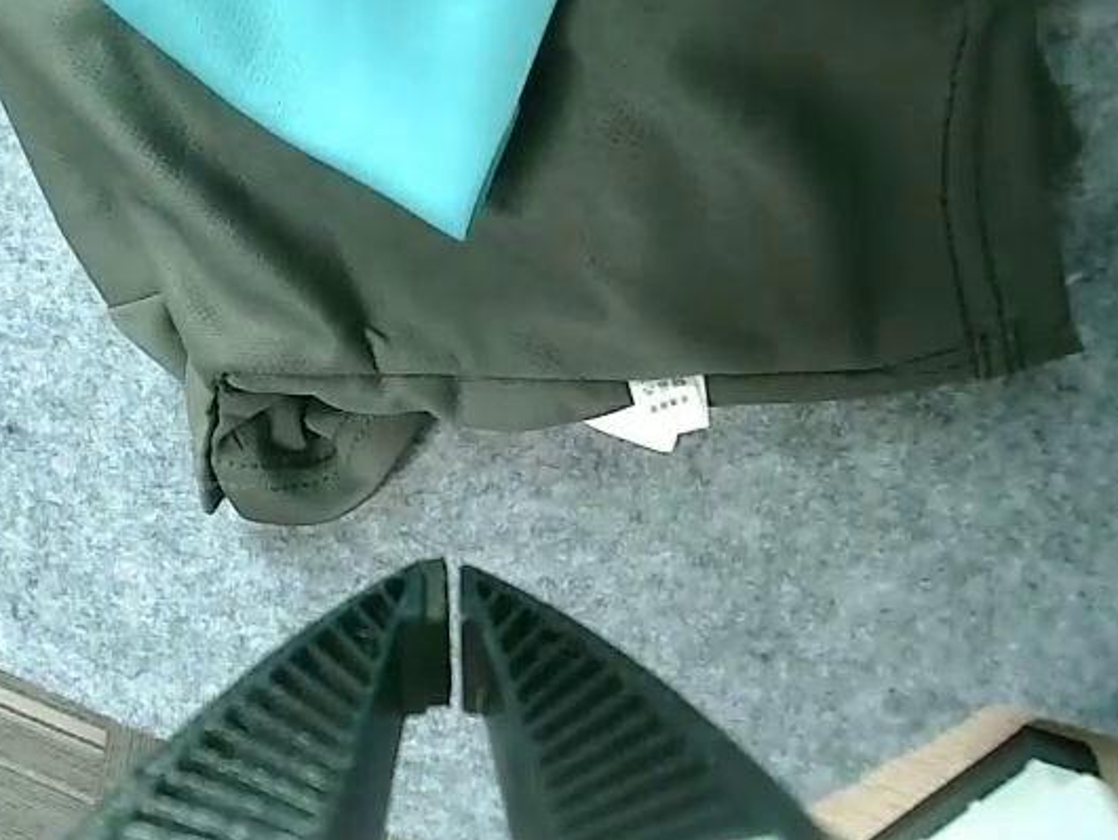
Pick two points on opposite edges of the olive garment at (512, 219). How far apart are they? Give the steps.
Real size: about 21.9 cm
Opposite edges: (58, 219), (1053, 219)
Apparent size = 1053 - 58 = 995 px
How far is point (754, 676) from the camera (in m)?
0.228
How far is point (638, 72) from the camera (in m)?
0.150
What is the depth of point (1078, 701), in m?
0.205
